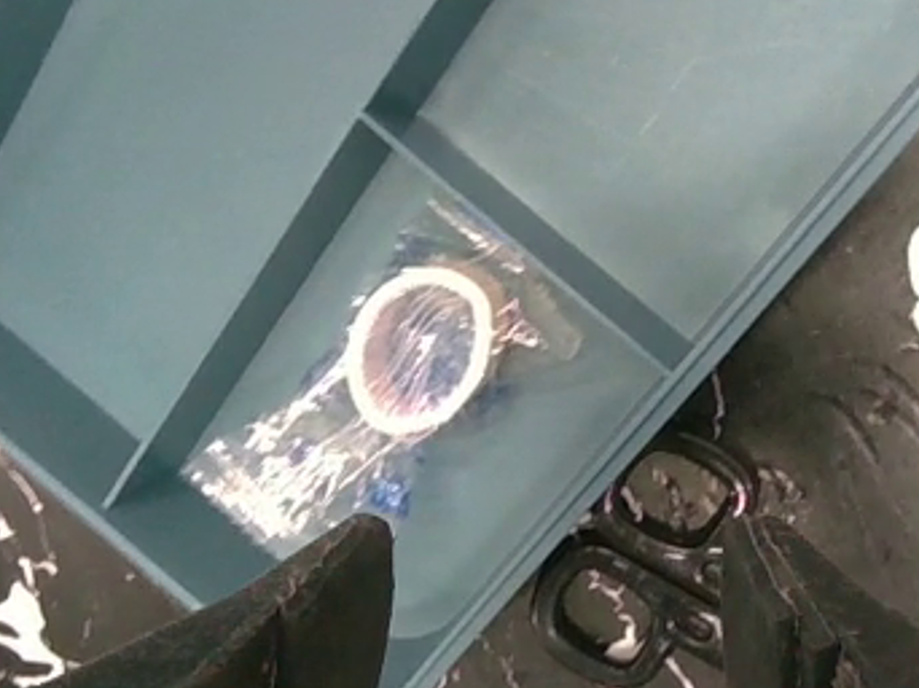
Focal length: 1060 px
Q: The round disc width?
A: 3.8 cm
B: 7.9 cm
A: A: 3.8 cm
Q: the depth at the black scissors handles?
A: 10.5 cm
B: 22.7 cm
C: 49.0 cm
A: B: 22.7 cm
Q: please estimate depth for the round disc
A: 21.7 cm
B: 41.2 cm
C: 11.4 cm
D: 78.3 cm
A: A: 21.7 cm
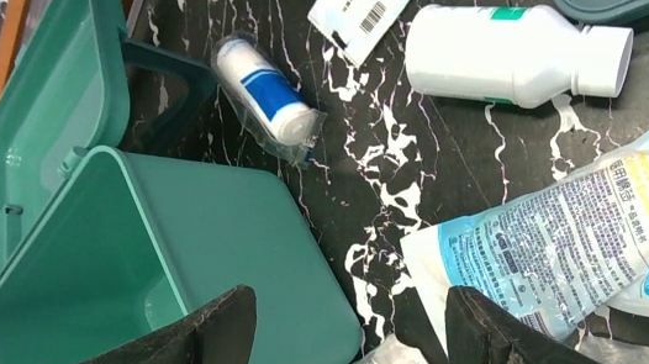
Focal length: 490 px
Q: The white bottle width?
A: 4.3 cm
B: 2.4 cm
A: A: 4.3 cm
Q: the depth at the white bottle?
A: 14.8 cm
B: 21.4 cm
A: B: 21.4 cm
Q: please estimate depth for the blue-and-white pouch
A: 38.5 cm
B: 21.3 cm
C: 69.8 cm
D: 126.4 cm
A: B: 21.3 cm
